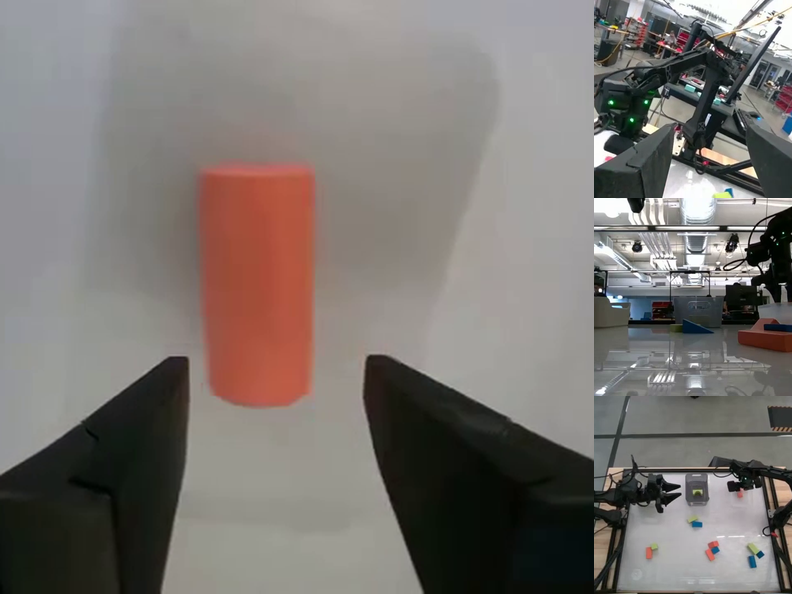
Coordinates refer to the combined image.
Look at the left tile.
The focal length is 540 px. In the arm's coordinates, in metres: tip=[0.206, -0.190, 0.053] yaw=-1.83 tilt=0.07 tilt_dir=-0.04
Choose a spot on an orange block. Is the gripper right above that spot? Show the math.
Orange block: at (255, 282)
Spot straight below the gripper: (285, 347)
Offset right in the image ~ -0.007 m
Offset up in the image ~ 0.016 m
Image right, in the arm's axes = (cos(yaw), sin(yaw)) = (cos(-1.83), sin(-1.83)) = (-0.256, -0.967)
Image up, in the arm's axes = (-sin(yaw), cos(yaw)) = (0.967, -0.256)
Move = offset right * image right + offset up * image up = -0.007 * (-0.256, -0.967) + 0.016 * (0.967, -0.256) = (0.017, 0.003) m
New position = tip + move = (0.206, -0.190) + (0.017, 0.003) = (0.223, -0.187) m
Distance to move = sqrt(0.017**2 + 0.003**2) = 0.017 m
Lined up (within 0.02 m)? 0.017 < 0.02, so yes
